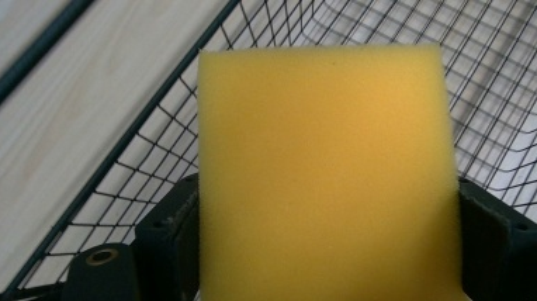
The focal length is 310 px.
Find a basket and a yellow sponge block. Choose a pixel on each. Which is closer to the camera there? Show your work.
Basket: at (518, 44), depth ≈ 18.5 cm
Yellow sponge block: at (331, 242), depth ≈ 7.5 cm
Compare the depths: 7.5 < 18.5
Answer: yellow sponge block
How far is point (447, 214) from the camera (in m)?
0.077
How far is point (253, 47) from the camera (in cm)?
19.2
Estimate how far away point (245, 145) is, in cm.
7.7
